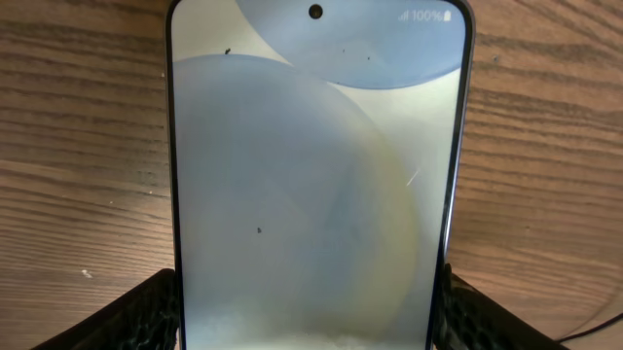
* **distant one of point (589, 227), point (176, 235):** Point (589, 227)
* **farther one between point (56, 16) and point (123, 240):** Point (123, 240)
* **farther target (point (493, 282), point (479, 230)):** Point (493, 282)
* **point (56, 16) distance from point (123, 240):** 108 mm
